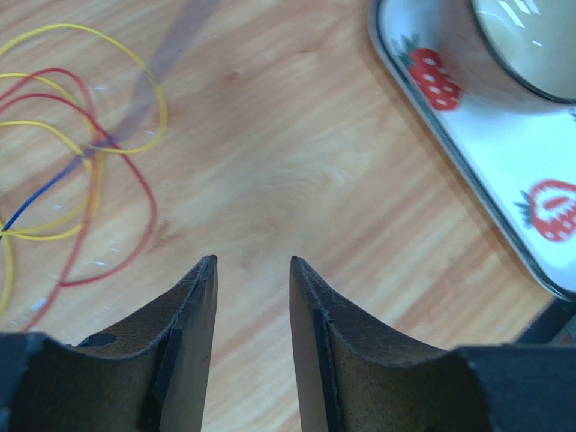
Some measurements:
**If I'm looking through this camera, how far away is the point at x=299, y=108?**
0.260 metres

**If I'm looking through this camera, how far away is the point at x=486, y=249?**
0.289 metres

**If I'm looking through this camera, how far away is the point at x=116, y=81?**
0.227 metres

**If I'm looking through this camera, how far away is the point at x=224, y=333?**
0.229 metres

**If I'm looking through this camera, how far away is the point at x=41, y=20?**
0.218 metres

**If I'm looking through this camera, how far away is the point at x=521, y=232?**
0.283 metres

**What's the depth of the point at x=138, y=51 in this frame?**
0.233 metres

